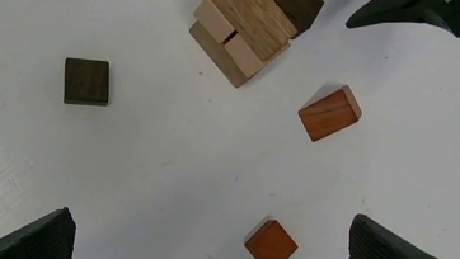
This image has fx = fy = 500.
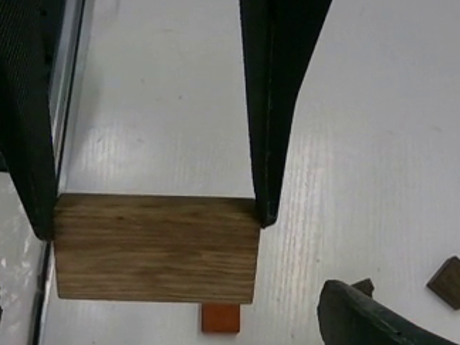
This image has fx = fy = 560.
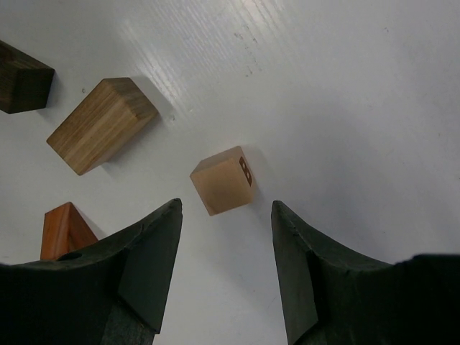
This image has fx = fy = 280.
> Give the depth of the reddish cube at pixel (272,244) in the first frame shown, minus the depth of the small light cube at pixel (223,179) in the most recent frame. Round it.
22 cm
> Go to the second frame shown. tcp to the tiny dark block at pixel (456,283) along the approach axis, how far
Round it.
16 cm
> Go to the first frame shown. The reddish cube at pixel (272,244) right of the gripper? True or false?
true
